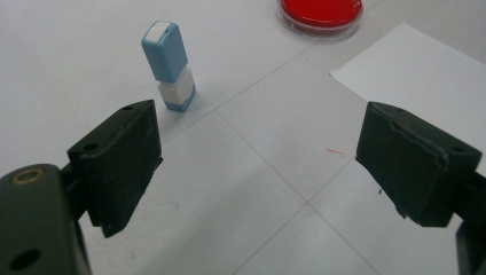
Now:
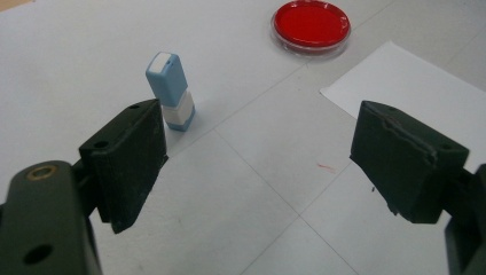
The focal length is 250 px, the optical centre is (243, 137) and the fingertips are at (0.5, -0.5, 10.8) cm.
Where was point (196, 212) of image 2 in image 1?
[195, 197]
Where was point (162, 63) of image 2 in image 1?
[159, 32]
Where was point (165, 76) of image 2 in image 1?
[163, 46]
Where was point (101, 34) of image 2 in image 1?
[97, 11]
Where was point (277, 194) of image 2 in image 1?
[284, 179]
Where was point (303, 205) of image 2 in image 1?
[311, 192]
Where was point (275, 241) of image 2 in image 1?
[281, 229]
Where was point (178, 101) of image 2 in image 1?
[177, 77]
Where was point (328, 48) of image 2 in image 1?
[338, 29]
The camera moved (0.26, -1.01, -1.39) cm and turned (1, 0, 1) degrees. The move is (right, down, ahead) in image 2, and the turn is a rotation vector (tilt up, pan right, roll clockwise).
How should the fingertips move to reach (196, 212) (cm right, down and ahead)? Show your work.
Match in image 1: (195, 197)
Lens distortion: small
With the camera's turn undone = (195, 197) rotated by (-1, 0, -1) degrees = (196, 202)
Parallax in y = 202 − 212 = -10 px
Pixels from centre = 202 − 137 = 65 px
Depth = (focal length × move down − pixels from centre × move ahead) / parallax = (250 × (-1.01) − 65 × (-1.39)) / (-10) = (-252.5 − (-90.35)) / (-10) = -162.15 / (-10) = 16.2 cm
Right of the camera = (x − centre x) × depth / focal length = (196 − 243) × 16.2 / 250 = -3.0 cm
Down from the camera = (y − centre y) × depth / focal length = (212 − 137) × 16.2 / 250 = 4.9 cm
From the fingertips = (right, down, depth) − fingertips = (-3.0, 4.9, 16.2) − (0.5, -0.5, 10.8) = (-3.5, 5.4, 5.4) cm
Between the fingers? no
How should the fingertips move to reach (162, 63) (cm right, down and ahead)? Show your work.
Match in image 1: (159, 32)
Lens distortion: small
With the camera's turn undone = (159, 32) rotated by (-1, 0, -1) degrees = (158, 39)
Parallax in y = 39 − 63 = -24 px
Pixels from centre = 39 − 137 = -98 px
Depth = (focal length × move down − pixels from centre × move ahead) / parallax = (250 × (-1.01) − (-98) × (-1.39)) / (-24) = (-252.5 − 136.22) / (-24) = -388.72 / (-24) = 16.2 cm
Right of the camera = (x − centre x) × depth / focal length = (162 − 243) × 16.2 / 250 = -5.2 cm
Down from the camera = (y − centre y) × depth / focal length = (63 − 137) × 16.2 / 250 = -4.8 cm
From the fingertips = (right, down, depth) − fingertips = (-5.2, -4.8, 16.2) − (0.5, -0.5, 10.8) = (-5.7, -4.3, 5.4) cm
Between the fingers? no
